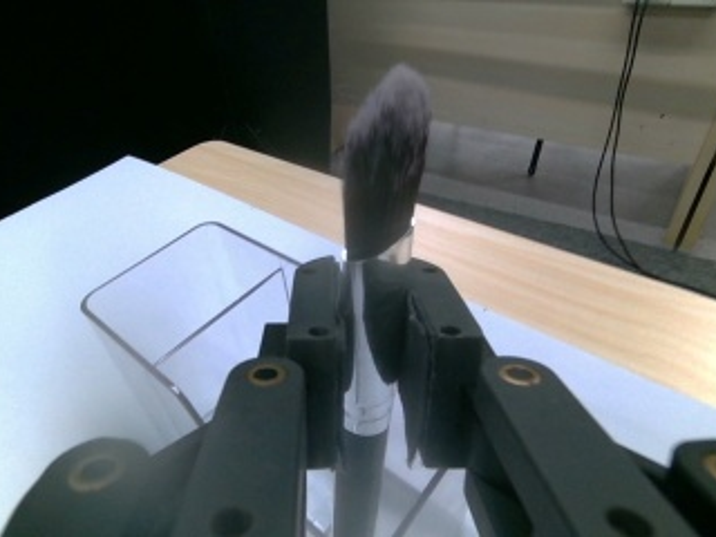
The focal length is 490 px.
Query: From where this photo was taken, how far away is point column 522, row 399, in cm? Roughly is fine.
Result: 7
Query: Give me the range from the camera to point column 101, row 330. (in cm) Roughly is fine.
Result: 15
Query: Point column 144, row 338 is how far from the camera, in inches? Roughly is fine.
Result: 7
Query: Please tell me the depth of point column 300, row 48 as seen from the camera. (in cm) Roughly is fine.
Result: 112
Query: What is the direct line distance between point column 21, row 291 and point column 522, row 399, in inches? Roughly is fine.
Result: 14
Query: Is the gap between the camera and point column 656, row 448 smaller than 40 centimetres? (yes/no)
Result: Yes
